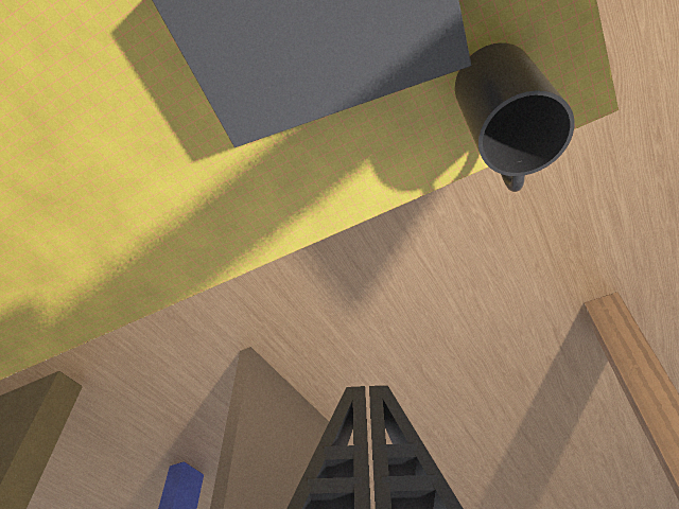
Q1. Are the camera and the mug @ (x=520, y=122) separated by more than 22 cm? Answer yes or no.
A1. yes

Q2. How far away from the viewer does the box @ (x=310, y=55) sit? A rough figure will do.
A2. Its depth is about 35 cm.

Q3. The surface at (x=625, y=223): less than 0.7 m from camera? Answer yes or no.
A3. no

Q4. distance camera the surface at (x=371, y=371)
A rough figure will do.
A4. Estimated at 181 cm.

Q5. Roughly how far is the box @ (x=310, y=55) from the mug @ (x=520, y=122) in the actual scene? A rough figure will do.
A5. 19 cm or so.

